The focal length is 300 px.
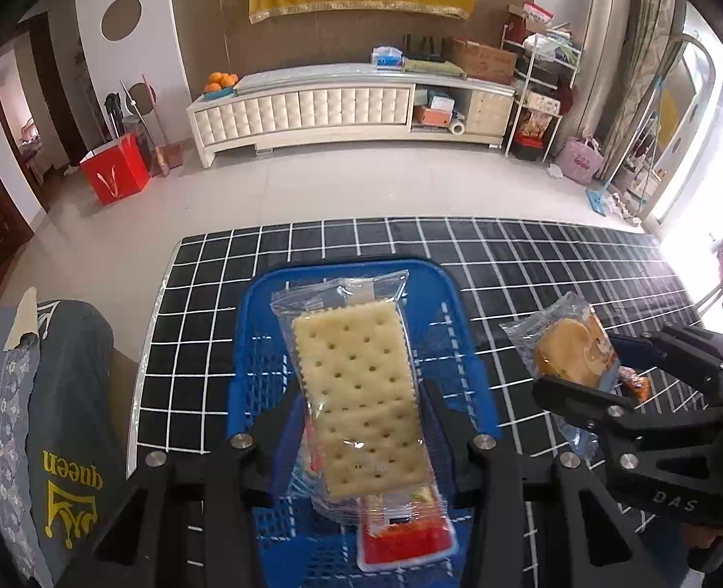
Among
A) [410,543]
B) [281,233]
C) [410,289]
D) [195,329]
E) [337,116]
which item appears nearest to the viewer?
[410,543]

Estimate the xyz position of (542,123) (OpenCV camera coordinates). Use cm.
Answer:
(105.9, -101.8, 131.2)

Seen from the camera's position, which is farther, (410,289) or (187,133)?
(187,133)

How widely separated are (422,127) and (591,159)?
1.089 metres

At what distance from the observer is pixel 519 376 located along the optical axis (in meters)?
0.325

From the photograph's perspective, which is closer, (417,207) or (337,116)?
(417,207)

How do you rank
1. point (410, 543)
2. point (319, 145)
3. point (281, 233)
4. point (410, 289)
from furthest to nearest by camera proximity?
point (319, 145) → point (281, 233) → point (410, 289) → point (410, 543)

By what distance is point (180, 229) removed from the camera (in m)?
1.130

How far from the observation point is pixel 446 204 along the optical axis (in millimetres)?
1210

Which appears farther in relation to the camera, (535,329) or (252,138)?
(252,138)

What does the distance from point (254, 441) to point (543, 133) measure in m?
2.010

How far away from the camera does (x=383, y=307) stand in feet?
0.375

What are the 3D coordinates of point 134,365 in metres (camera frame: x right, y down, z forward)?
(-0.599, 0.180, 0.601)

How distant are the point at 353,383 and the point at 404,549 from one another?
170 mm

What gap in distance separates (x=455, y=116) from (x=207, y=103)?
131.1 cm

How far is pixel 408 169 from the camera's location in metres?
1.351

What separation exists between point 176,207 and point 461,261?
137.9 centimetres

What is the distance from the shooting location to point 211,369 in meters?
0.326

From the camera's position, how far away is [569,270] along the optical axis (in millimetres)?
429

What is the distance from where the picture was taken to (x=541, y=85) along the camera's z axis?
1.121 metres

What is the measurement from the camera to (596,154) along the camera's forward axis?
124.8 cm

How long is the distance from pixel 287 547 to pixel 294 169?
145.5 centimetres

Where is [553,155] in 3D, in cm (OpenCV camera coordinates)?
(123.6, -91.0, 149.0)
